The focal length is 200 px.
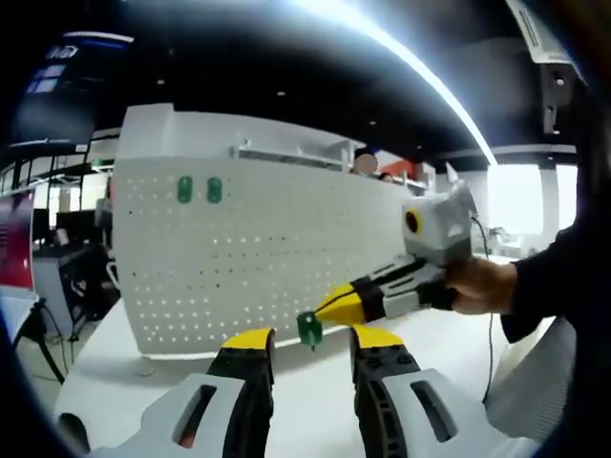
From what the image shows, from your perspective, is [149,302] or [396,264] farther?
[149,302]

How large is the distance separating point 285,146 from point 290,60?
137.4cm

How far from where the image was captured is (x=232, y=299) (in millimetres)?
332

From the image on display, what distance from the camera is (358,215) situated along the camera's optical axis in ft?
1.50

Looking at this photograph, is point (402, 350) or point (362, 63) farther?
point (362, 63)

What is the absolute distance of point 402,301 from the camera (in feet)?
0.50

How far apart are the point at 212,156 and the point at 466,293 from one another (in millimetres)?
2909

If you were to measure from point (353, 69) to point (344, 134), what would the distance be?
1.47 metres

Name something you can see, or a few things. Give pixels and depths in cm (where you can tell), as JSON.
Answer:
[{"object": "green hook assembly", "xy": [308, 327], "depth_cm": 18.0}, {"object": "white perforated mounting plate", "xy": [258, 257], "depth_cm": 35.1}, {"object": "white table", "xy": [115, 372]}]

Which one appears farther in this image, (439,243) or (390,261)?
(390,261)

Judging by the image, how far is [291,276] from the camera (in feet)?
1.27

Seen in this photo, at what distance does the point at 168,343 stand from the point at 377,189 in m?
0.58

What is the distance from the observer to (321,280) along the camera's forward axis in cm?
42.1

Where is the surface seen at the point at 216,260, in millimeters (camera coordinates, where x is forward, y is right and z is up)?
(314, -157, -45)

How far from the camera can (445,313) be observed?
478 mm

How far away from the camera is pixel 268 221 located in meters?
0.36

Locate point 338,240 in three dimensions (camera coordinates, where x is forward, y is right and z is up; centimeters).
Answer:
(43.5, 6.2, -1.6)

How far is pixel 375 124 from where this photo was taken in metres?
2.96
